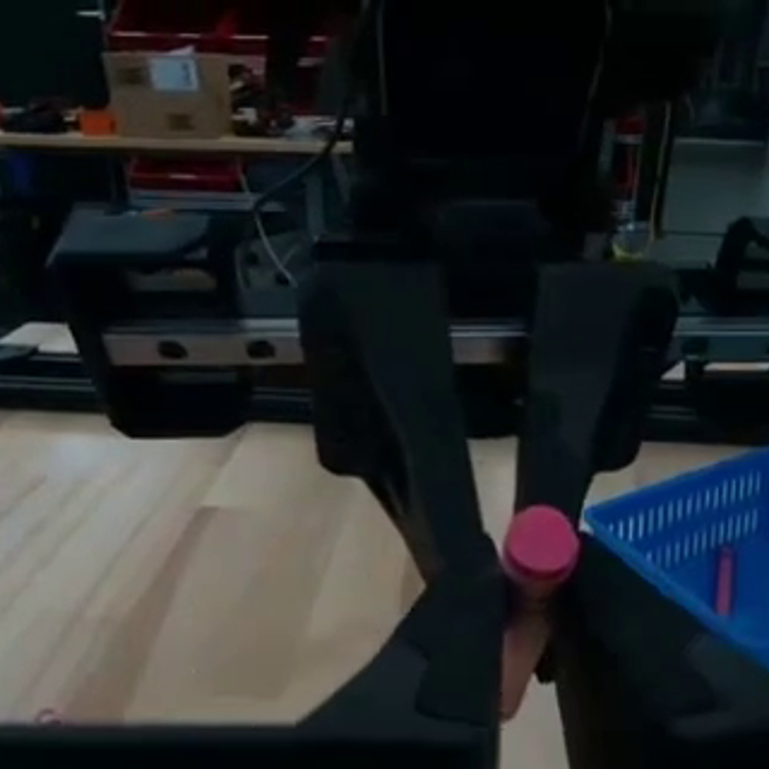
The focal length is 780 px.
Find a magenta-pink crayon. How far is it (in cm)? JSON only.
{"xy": [541, 549], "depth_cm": 9.2}
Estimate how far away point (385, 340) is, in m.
0.152
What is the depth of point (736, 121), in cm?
513.3
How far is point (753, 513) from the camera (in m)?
0.457
